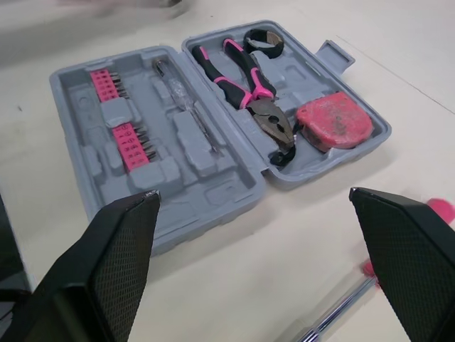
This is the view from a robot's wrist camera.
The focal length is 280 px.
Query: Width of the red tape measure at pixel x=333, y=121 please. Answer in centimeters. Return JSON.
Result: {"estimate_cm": 5.9}
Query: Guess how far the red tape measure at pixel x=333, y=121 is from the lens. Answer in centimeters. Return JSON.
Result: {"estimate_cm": 24.0}
